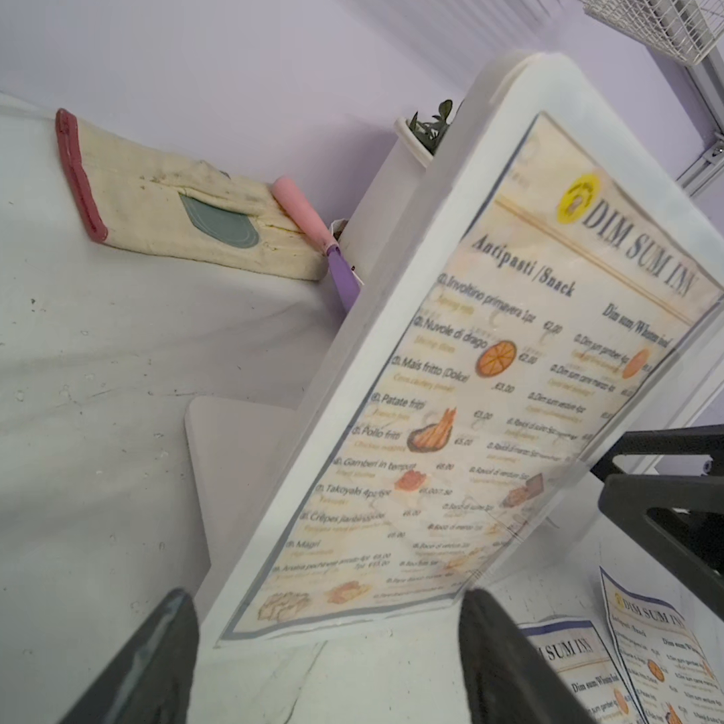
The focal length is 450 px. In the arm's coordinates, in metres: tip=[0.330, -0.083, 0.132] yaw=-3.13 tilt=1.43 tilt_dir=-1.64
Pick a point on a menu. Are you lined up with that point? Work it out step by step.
Menu: pixel (566, 296)
Going straight down, the gripper lands: below the picture
Gap right in the picture: about 0.046 m
Gap up in the picture: about 0.077 m
Picture right, in the arm's axes = (cos(yaw), sin(yaw)) = (cos(-3.13), sin(-3.13)) = (-1.000, -0.012)
Picture up, in the arm's axes = (-sin(yaw), cos(yaw)) = (0.012, -1.000)
Move = gap right * picture right + gap up * picture up = 0.046 * (-1.000, -0.012) + 0.077 * (0.012, -1.000) = (-0.045, -0.078) m
New position = tip + move = (0.330, -0.083) + (-0.045, -0.078) = (0.285, -0.161) m
Length of the move = sqrt((-0.045)^2 + (-0.078)^2) = 0.090 m
Lined up (within 0.02 m)? 0.090 >= 0.02, so no
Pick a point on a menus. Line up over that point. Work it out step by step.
Menus: pixel (682, 701)
Going straight down, the gripper lands: below the picture
Gap right in the picture: about 0.388 m
Gap up in the picture: about 0.088 m
Picture right, in the arm's axes = (cos(yaw), sin(yaw)) = (cos(-3.13), sin(-3.13)) = (-1.000, -0.012)
Picture up, in the arm's axes = (-sin(yaw), cos(yaw)) = (0.012, -1.000)
Move = gap right * picture right + gap up * picture up = 0.388 * (-1.000, -0.012) + 0.088 * (0.012, -1.000) = (-0.387, -0.093) m
New position = tip + move = (0.330, -0.083) + (-0.387, -0.093) = (-0.057, -0.176) m
Length of the move = sqrt((-0.387)^2 + (-0.093)^2) = 0.398 m
Lined up already (within 0.02 m)? 0.398 >= 0.02, so no
